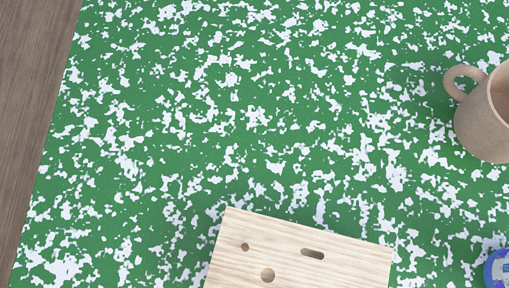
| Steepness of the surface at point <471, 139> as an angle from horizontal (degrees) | 89 deg |
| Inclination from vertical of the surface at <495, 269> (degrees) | 0 deg |
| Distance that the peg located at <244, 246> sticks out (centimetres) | 1.2 cm |
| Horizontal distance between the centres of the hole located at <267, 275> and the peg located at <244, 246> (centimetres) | 2.7 cm |
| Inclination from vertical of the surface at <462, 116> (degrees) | 1 deg |
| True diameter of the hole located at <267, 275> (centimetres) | 1.1 cm |
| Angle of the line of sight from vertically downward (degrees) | 19 deg |
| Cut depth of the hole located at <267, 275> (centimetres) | 0.8 cm |
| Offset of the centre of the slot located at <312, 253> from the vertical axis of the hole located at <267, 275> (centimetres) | 3.8 cm |
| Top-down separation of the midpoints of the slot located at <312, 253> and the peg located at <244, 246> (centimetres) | 5.2 cm |
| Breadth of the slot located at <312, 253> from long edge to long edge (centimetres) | 0.6 cm |
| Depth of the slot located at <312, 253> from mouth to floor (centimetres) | 1.1 cm |
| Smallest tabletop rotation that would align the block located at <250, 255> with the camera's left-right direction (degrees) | 15 deg |
